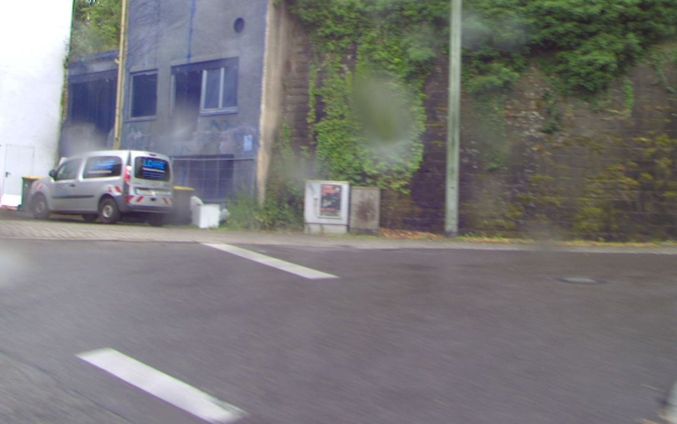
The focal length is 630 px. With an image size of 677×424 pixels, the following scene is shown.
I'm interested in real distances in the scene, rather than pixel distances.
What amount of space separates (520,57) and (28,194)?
49.5ft

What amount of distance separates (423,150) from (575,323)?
11166 millimetres

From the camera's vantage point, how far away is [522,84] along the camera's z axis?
58.3 feet

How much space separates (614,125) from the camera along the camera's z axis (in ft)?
56.7

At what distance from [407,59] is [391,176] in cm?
345

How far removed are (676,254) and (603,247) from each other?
5.50 ft

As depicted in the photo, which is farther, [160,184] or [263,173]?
[263,173]

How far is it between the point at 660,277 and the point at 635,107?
353 inches

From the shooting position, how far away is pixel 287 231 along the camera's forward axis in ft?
56.2

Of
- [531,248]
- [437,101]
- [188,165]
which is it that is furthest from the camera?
[188,165]

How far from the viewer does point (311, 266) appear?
952 centimetres

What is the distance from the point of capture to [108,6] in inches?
1632

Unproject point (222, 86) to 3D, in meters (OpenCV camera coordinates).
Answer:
(-3.50, -3.63, 18.75)

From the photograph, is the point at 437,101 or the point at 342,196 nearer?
the point at 342,196

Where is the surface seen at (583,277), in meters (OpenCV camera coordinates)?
(3.70, 0.95, 9.71)

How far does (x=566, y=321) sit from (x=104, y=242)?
687 centimetres

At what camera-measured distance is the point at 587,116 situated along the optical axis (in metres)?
17.4

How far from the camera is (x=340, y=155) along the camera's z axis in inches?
703

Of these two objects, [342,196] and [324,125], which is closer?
[342,196]

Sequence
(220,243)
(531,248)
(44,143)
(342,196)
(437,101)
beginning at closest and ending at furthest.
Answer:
(220,243) < (531,248) < (342,196) < (437,101) < (44,143)

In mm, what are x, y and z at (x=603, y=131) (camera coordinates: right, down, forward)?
(7258, -2136, 17303)

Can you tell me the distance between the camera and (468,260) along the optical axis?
11.8 m

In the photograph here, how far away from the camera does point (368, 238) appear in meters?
16.0
